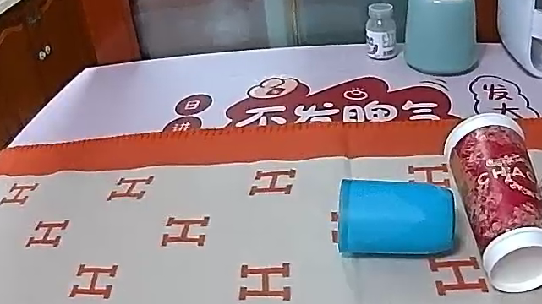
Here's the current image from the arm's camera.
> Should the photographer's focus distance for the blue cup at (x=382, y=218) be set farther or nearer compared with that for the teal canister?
nearer
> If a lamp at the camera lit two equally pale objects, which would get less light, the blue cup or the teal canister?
the teal canister
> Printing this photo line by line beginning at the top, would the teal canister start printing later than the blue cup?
no
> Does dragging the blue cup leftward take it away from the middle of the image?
no
